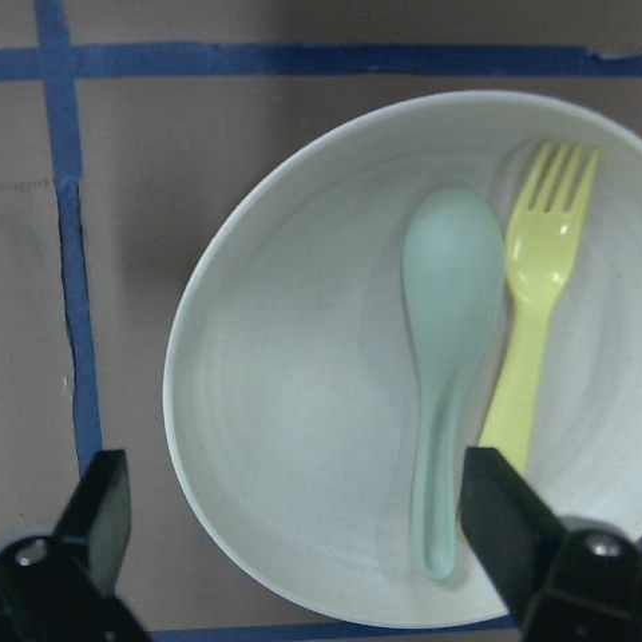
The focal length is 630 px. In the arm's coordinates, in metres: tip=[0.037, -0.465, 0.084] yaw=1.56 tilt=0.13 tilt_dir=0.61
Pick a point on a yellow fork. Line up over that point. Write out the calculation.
Yellow fork: at (543, 230)
Where the gripper would land: (269, 357)
Offset right in the image ≈ 0.093 m
Offset up in the image ≈ 0.047 m
Image right, in the arm's axes = (cos(yaw), sin(yaw)) = (cos(1.56), sin(1.56)) = (0.011, 1.000)
Image up, in the arm's axes = (-sin(yaw), cos(yaw)) = (-1.000, 0.011)
Move = offset right · image right + offset up · image up = 0.093 · (0.011, 1.000) + 0.047 · (-1.000, 0.011) = (-0.046, 0.094) m
New position = tip + move = (0.037, -0.465) + (-0.046, 0.094) = (-0.009, -0.371) m
Distance to move = √((-0.046)² + 0.094²) = 0.105 m
Lined up already (within 0.02 m)? 0.105 ≥ 0.02, so no
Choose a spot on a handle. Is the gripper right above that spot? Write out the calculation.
Handle: at (508, 424)
Where the gripper would land: (269, 357)
Offset right in the image ≈ 0.088 m
Offset up in the image ≈ -0.026 m
Image right, in the arm's axes = (cos(yaw), sin(yaw)) = (cos(1.56), sin(1.56)) = (0.011, 1.000)
Image up, in the arm's axes = (-sin(yaw), cos(yaw)) = (-1.000, 0.011)
Move = offset right · image right + offset up · image up = 0.088 · (0.011, 1.000) + (-0.026) · (-1.000, 0.011) = (0.027, 0.088) m
New position = tip + move = (0.037, -0.465) + (0.027, 0.088) = (0.064, -0.377) m
Distance to move = √(0.027² + 0.088²) = 0.092 m
Lined up (within 0.02 m)? 0.092 ≥ 0.02, so no
